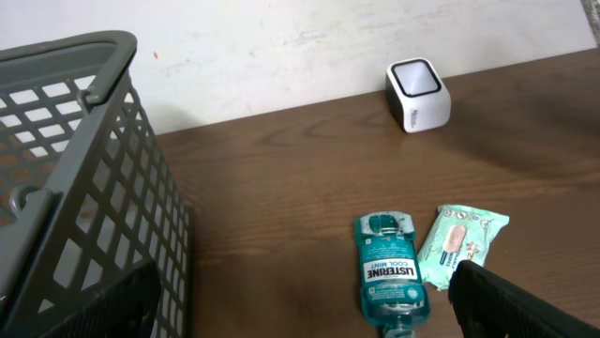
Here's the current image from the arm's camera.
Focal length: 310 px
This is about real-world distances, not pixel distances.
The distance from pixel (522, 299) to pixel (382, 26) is 61 centimeters.
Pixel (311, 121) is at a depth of 63 centimeters.
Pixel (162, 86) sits 61 centimeters from the camera.
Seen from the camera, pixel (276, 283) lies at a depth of 39 centimeters.
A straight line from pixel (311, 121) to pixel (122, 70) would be 41 centimeters long.
